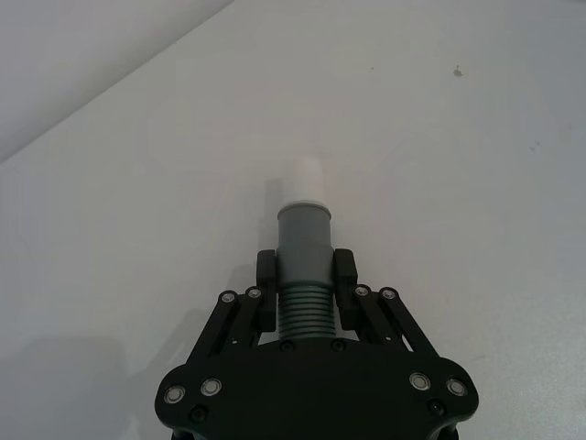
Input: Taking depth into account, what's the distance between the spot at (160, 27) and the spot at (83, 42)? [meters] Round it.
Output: 0.05 meters
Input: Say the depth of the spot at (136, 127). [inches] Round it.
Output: 8 inches
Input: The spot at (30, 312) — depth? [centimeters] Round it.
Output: 15 centimeters
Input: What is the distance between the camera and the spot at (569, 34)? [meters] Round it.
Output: 0.22 meters
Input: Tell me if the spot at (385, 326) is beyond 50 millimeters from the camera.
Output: yep
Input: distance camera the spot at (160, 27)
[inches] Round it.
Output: 10 inches
